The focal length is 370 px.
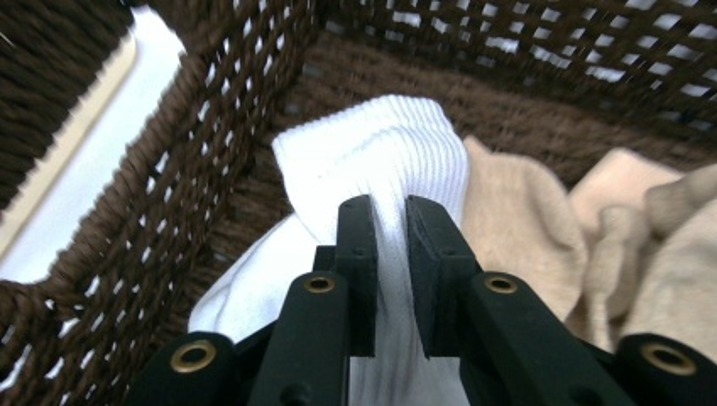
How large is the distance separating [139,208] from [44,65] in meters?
0.048

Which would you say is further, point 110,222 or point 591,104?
point 591,104

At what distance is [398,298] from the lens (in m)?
0.093

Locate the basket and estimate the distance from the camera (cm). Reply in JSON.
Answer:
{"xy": [369, 75], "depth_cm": 18.7}

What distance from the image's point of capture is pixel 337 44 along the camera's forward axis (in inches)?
7.66

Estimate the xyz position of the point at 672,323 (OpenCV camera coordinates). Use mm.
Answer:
(84, 32, 97)

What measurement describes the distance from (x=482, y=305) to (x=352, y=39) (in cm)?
17.0

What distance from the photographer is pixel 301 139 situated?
122 millimetres

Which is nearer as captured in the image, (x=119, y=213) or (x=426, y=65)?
(x=119, y=213)

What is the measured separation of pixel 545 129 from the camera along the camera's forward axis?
17.0 cm

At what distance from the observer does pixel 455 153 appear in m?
0.118

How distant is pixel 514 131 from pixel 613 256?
79 millimetres

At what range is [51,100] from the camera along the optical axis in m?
0.084

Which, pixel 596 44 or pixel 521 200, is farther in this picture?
pixel 596 44

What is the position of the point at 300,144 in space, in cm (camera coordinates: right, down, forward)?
(-1.9, -1.9, 12.1)

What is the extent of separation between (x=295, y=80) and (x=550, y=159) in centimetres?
12.8

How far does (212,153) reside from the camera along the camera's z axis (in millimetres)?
143

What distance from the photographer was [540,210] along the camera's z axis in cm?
12.7
